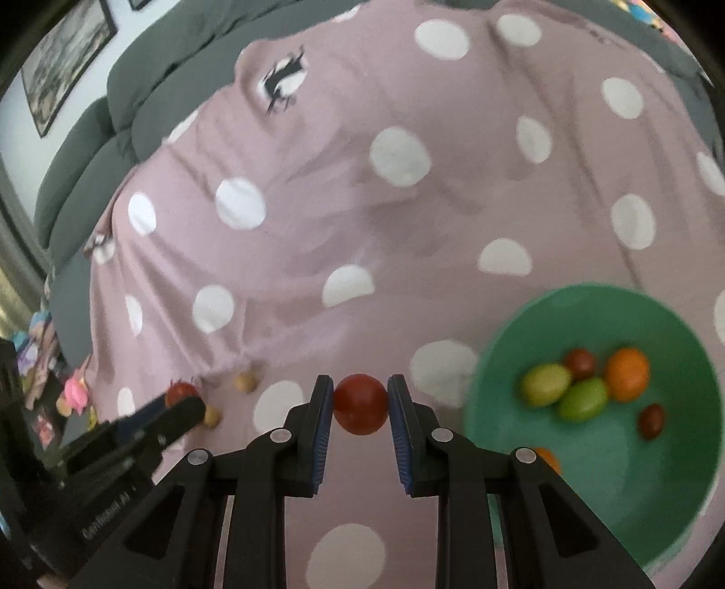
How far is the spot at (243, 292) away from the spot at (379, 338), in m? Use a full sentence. A straight line from the spot at (243, 292) to the spot at (379, 338) would be 0.217 m long.
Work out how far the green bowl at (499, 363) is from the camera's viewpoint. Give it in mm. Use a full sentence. The z-distance from the camera to the green bowl at (499, 363) is 170 mm.
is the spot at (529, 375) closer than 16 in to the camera Yep.
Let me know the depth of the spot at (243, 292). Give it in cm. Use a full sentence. Seen from the camera, the spot at (243, 292) lies at a depth of 37.4 cm.
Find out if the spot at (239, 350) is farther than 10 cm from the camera Yep.
